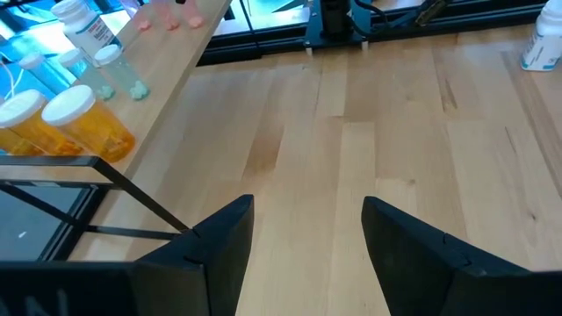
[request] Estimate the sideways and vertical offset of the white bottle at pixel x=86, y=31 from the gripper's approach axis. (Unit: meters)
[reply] 0.280 m to the left, 0.091 m up
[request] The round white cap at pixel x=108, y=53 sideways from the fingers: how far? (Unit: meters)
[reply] 0.198 m to the left
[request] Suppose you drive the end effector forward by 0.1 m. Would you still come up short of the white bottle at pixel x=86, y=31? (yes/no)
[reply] yes
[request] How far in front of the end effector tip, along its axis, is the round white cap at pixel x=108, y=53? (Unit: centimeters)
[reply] ~22.3 cm
